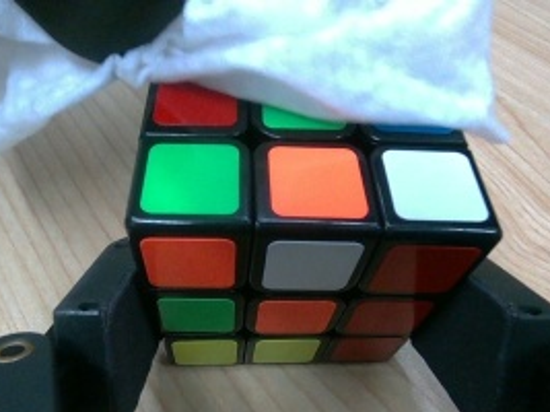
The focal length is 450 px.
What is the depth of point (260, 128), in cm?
6.8
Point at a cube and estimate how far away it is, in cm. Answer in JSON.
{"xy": [310, 237], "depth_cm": 6.0}
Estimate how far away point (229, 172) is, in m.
0.063
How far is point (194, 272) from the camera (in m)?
0.066
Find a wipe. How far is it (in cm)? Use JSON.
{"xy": [268, 48], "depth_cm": 6.2}
